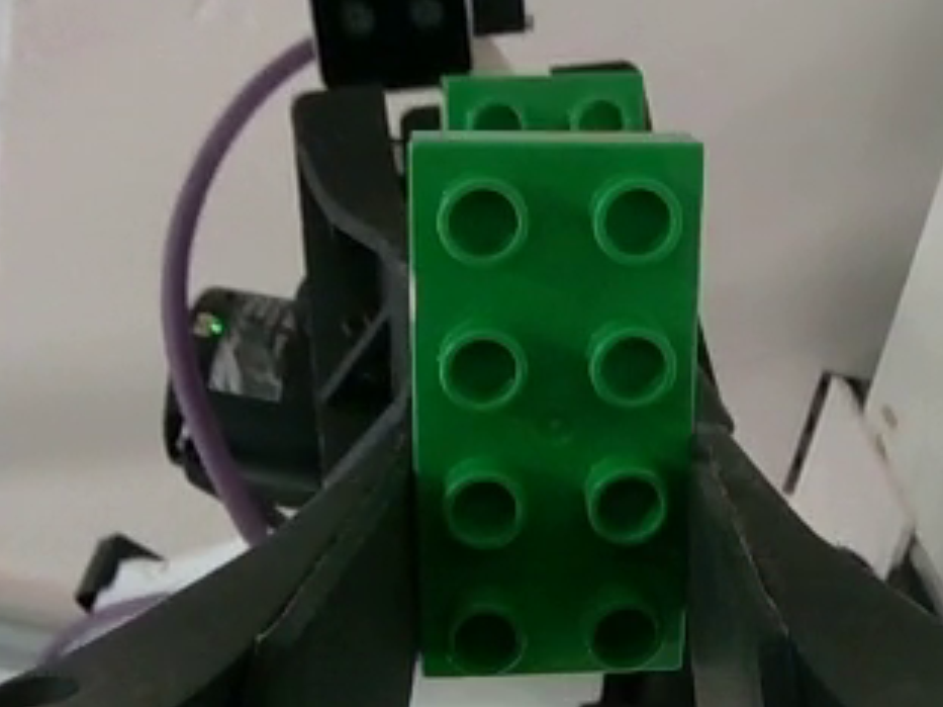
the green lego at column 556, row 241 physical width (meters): 0.030
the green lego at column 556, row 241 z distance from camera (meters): 0.126
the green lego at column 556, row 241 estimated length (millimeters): 59
